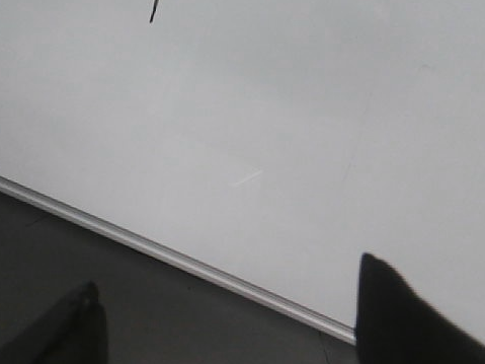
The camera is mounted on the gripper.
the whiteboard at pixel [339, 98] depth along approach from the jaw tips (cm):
27.5
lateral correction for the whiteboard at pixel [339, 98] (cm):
right 8.1
